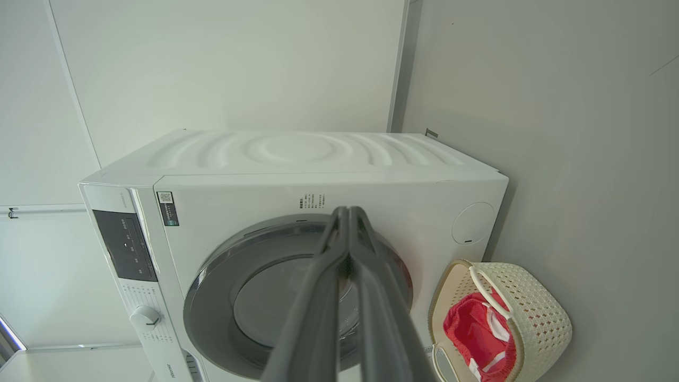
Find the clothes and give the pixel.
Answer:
(472, 332)

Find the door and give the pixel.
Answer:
(238,296)

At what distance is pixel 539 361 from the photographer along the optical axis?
1.095 feet

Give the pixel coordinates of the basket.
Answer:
[541,318]
